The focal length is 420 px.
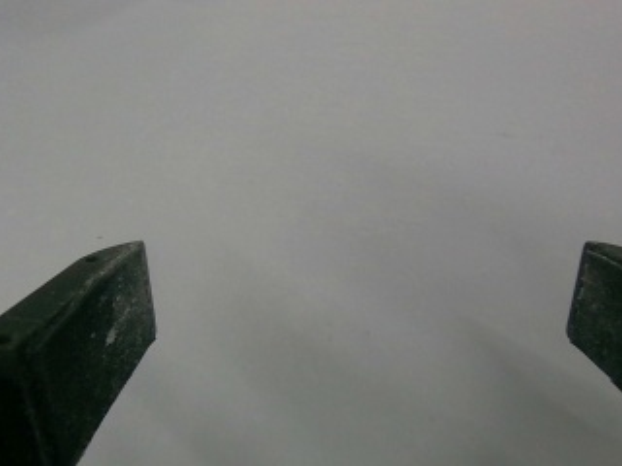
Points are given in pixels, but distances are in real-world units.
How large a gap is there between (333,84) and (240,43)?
0.192 feet

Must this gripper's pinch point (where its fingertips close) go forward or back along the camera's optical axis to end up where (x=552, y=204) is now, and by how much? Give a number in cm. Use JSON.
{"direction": "forward", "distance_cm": 2.2}

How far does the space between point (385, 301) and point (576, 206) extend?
70 mm

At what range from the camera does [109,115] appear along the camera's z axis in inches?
7.30

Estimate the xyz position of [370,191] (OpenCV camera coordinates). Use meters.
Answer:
(0.021, -0.014, 0.145)

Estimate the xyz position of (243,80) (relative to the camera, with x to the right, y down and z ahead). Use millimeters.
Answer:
(-30, -68, 189)

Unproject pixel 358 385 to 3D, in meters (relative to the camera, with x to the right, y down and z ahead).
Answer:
(0.012, 0.040, 0.109)

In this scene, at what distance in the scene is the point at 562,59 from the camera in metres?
0.17

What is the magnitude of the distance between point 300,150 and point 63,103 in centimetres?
11.7

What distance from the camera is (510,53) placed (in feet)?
0.59

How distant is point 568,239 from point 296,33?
0.15m

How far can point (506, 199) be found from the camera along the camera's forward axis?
137 mm

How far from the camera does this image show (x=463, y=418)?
4.01 inches

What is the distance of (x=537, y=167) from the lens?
5.62 inches

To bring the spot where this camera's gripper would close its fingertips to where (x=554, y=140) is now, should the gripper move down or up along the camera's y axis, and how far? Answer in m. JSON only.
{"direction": "up", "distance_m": 0.040}

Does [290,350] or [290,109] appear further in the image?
[290,109]

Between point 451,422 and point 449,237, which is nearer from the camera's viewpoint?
point 451,422

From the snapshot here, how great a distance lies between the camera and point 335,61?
190 millimetres

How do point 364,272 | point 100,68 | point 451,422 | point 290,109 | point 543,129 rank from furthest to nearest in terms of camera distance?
point 100,68, point 290,109, point 543,129, point 364,272, point 451,422

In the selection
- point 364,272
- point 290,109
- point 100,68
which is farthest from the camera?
point 100,68

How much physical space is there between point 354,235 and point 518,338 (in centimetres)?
5.5

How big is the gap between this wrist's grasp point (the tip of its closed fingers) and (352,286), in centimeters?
1.7

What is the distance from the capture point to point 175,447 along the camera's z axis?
106 mm

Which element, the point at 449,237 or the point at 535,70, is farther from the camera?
the point at 535,70

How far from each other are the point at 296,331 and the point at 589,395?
7.6 cm

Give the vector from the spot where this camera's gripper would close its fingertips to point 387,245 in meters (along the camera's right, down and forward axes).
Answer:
(0.011, -0.002, 0.020)

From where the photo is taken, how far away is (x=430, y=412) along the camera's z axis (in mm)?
103
